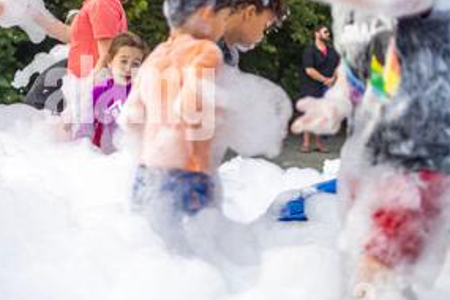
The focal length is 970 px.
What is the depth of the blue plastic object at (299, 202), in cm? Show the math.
Opposite edges: (278, 220), (337, 180)
Real size ≈ 21.0 cm
Size in the image = √((337 − 278)² + (220 − 180)²) = 71 px
Depth = focal length × real size / size in the image = 970 × 21.0 / 71 = 286.9 cm
